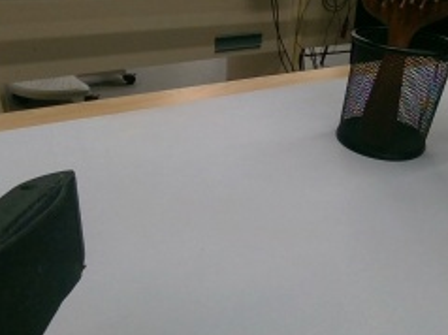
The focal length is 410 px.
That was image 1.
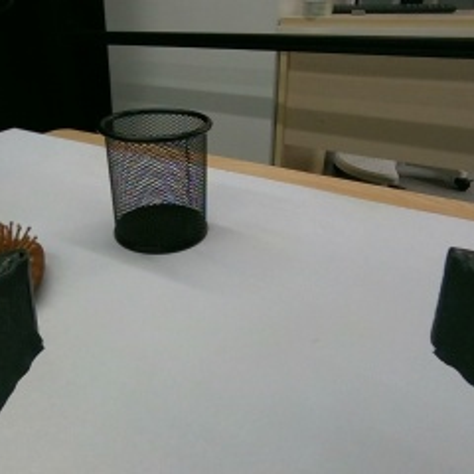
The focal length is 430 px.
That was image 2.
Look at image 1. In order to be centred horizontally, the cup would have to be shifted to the left.
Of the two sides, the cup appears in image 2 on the left.
